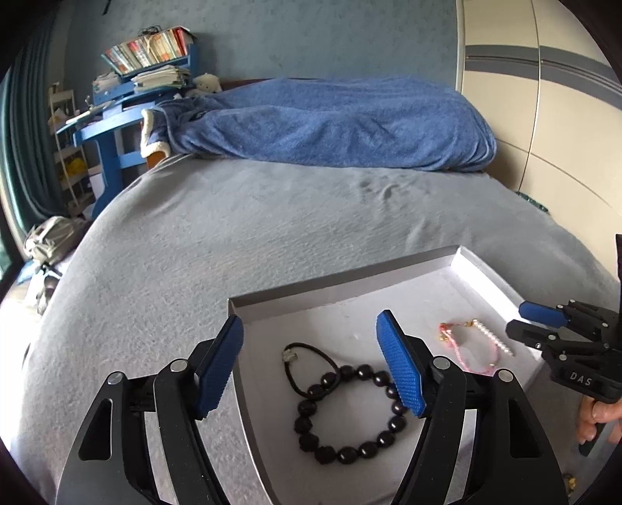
> depth of the point at (271, 411)
Tell me briefly.
Approximately 15.1 centimetres.
> How far off is the point at (329, 243) from whoever took this picture? Tell me briefly.
Somewhere near 34.4 centimetres.
> The point at (431, 162): more than 30 centimetres from the lens or not?
yep
> i need the depth for the point at (430, 304)
Tell me briefly.
Maybe 24.2 centimetres.
> How far does the camera sit from the point at (336, 280)? Tell me briefly.
That's 23.2 centimetres.
